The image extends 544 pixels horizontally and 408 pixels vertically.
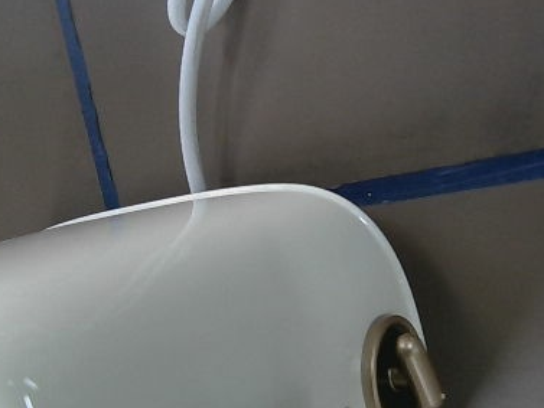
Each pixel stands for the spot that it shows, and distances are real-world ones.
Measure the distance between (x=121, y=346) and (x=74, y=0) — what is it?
0.23 metres

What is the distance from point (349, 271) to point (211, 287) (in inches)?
2.32

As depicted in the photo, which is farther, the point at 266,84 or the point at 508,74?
the point at 266,84

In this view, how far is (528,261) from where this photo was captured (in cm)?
22.5

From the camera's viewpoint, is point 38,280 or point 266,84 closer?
point 38,280

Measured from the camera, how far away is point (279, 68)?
0.27 metres

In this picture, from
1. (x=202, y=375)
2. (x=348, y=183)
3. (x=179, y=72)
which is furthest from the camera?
(x=179, y=72)

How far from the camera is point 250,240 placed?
0.20m

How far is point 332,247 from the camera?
0.722 ft

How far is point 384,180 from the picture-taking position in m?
0.25

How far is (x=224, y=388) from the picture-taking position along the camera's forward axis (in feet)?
0.52

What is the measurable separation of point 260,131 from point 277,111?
0.01m

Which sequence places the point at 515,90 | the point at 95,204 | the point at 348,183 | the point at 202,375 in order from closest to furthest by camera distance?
the point at 202,375 < the point at 515,90 < the point at 348,183 < the point at 95,204

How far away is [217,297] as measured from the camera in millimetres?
173

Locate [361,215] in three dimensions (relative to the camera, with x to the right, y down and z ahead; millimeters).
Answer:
(32, 4, 241)

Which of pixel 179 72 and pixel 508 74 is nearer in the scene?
pixel 508 74

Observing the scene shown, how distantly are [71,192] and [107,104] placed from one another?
54 millimetres

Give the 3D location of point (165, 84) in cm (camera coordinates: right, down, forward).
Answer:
(-4.7, -5.3, 30.5)

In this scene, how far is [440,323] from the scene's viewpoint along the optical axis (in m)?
0.25

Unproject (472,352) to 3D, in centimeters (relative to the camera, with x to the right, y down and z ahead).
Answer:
(7.4, 5.5, 24.3)

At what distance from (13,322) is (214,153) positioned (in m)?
0.16

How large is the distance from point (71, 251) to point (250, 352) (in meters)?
0.05

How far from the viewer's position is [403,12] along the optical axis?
0.23 m
